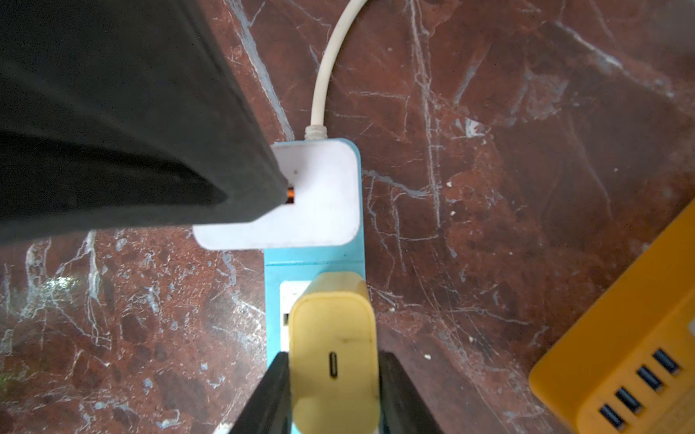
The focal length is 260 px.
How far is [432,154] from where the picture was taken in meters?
0.15

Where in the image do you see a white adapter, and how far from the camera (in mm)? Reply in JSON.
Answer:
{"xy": [323, 216], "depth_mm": 75}

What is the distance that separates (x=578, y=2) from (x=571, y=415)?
200mm

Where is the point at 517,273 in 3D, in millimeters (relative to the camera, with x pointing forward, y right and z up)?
(151, 94, -29)

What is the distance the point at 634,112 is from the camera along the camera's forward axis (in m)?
0.15

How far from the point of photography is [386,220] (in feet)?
0.51

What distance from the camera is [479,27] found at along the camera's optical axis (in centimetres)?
15.6

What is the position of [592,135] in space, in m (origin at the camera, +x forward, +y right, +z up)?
(0.152, 0.135, 0.042)

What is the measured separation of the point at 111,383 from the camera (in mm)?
157

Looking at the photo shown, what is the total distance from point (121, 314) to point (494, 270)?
0.742 ft

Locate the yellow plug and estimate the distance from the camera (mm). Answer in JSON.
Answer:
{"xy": [332, 325], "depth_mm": 84}

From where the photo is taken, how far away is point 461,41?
0.16m

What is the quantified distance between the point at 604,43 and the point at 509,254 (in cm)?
12.2

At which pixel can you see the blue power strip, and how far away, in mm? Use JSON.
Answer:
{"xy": [312, 261], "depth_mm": 122}

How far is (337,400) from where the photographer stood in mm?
81

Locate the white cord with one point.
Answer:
(316, 102)

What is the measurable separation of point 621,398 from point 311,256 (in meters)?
0.14

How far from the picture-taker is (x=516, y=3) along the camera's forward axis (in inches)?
6.13
